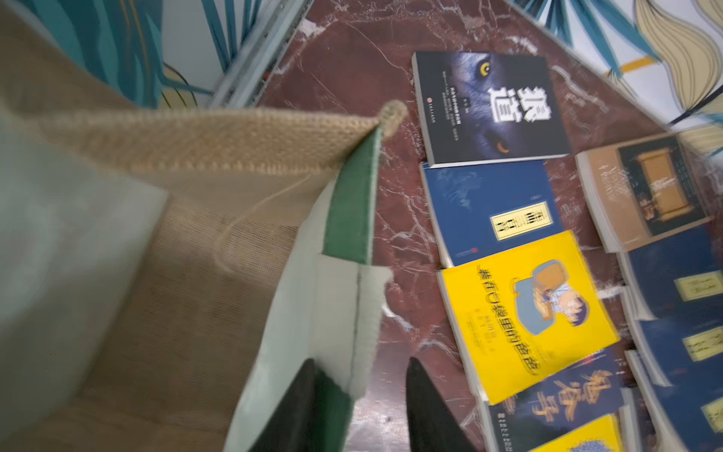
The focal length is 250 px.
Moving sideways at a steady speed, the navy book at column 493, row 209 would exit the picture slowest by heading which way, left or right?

left

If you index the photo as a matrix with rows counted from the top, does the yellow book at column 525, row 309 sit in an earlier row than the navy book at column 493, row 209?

no

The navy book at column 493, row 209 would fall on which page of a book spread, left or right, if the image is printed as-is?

right

